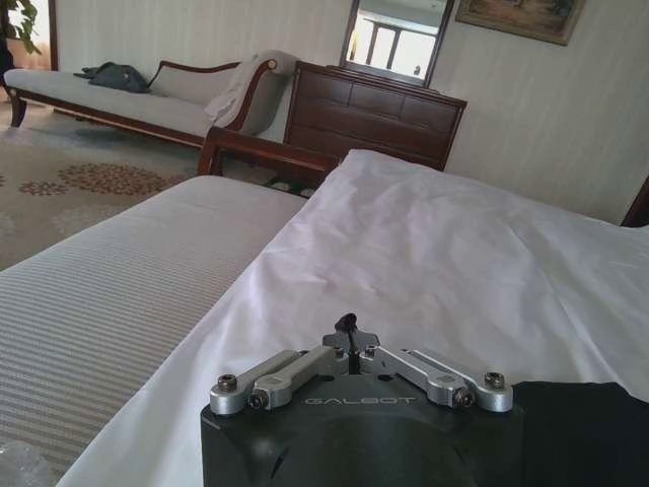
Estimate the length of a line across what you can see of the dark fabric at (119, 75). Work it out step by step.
Physical size ≈ 49.1 cm
Endpoints: (82, 69), (146, 81)
Size in the image = √((146 − 82)² + (81 − 69)²) = 65 px
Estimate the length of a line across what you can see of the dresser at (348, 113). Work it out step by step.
Physical size ≈ 113.6 cm
Endpoints: (291, 101), (454, 138)
Size in the image = √((454 − 291)² + (138 − 101)²) = 167 px
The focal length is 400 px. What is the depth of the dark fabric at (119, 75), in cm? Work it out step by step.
Distance = focal length × physical size ÷ size in the image = 400 × 49.1 ÷ 65 = 302.2 cm
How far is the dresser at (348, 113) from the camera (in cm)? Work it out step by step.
Distance = focal length × physical size ÷ size in the image = 400 × 113.6 ÷ 167 = 272.1 cm
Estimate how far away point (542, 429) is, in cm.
30.9
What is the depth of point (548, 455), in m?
0.287
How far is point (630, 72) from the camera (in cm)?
281.7
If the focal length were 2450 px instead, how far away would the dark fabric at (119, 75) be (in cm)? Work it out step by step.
Distance = focal length × physical size ÷ size in the image = 2450 × 49.1 ÷ 65 = 1850.7 cm
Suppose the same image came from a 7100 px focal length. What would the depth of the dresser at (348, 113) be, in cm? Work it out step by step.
Distance = focal length × physical size ÷ size in the image = 7100 × 113.6 ÷ 167 = 4829.7 cm
